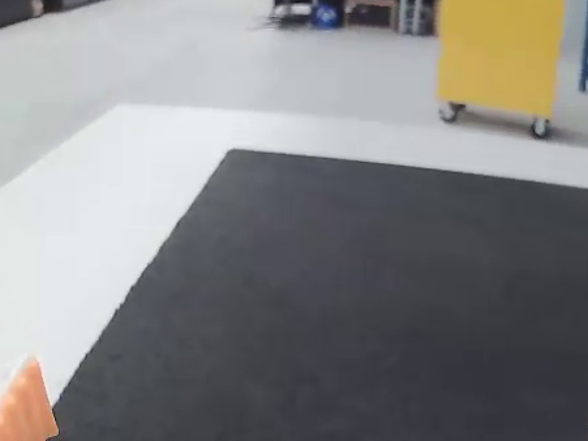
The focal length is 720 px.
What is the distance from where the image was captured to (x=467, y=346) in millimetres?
512

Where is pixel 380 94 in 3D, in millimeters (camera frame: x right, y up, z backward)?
(530, 787, -4410)

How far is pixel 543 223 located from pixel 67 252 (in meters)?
0.489

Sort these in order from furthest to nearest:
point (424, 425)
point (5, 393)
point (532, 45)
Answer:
point (532, 45)
point (424, 425)
point (5, 393)

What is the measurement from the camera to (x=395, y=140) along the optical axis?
101.0 centimetres

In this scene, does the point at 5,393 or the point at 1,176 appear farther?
the point at 1,176

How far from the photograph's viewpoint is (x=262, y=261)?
0.623 metres

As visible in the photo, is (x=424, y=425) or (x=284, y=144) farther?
(x=284, y=144)

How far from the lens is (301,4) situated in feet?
22.040

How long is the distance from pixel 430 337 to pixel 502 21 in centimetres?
337.1

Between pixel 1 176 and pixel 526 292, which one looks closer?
pixel 526 292

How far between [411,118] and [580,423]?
11.830 ft

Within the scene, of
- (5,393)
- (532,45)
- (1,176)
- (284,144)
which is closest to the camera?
(5,393)

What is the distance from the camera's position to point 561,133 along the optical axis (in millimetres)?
3947

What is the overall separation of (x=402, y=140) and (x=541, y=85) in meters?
2.883

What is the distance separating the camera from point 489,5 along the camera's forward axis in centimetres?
352.9

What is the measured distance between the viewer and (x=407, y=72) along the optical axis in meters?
5.075

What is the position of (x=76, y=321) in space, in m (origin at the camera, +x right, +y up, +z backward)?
(-0.171, -0.077, -0.534)

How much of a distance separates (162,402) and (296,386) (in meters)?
0.089

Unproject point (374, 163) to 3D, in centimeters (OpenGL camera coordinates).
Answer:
(9.9, 7.0, -88.4)

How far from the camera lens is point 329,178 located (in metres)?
0.830

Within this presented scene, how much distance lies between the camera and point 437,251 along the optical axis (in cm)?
66.2

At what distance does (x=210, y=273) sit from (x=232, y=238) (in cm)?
7.3
